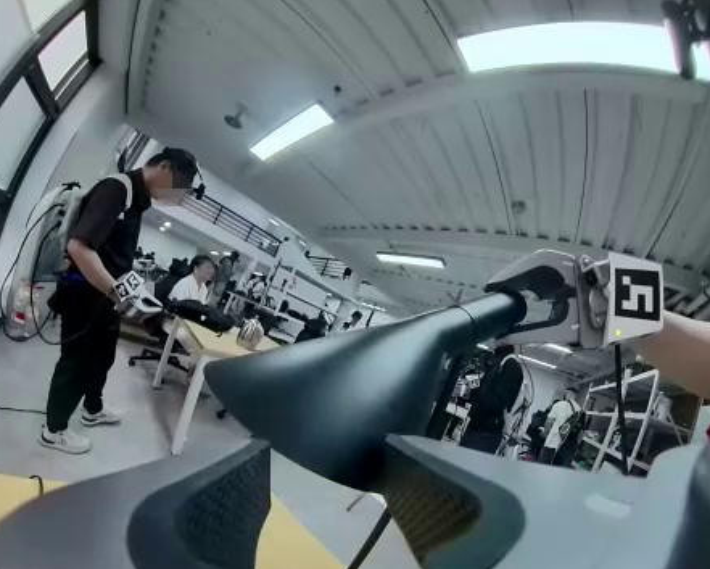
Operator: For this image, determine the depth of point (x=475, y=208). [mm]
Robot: Its depth is about 2589 mm.
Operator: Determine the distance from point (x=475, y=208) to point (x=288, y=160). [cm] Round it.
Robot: It's about 230 cm.
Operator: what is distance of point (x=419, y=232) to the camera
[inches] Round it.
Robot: Roughly 137 in from the viewpoint.
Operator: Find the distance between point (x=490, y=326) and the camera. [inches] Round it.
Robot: Somewhere near 8 in.
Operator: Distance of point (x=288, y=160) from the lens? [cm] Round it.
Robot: Depth: 294 cm.
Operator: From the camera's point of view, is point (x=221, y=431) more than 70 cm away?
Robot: yes
